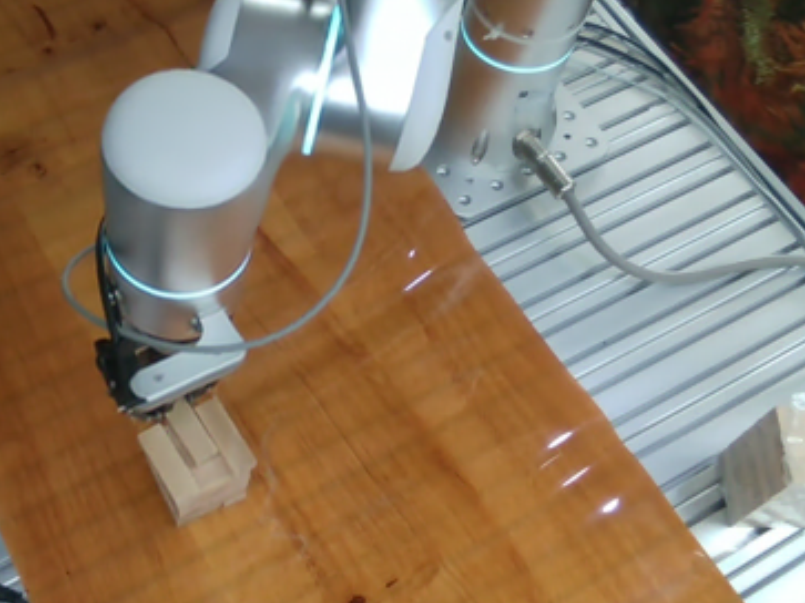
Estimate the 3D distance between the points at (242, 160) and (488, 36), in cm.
60.6
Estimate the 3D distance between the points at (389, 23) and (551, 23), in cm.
45.0
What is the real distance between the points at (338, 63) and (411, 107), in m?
0.054
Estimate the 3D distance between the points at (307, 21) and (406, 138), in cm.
9.8
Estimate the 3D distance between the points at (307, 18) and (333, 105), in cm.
5.8
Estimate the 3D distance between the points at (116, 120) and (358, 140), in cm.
18.4
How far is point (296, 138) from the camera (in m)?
0.647
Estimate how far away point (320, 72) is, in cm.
64.1
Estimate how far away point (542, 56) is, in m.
1.059
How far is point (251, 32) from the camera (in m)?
0.635
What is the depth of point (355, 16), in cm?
63.7
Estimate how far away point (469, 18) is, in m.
1.090
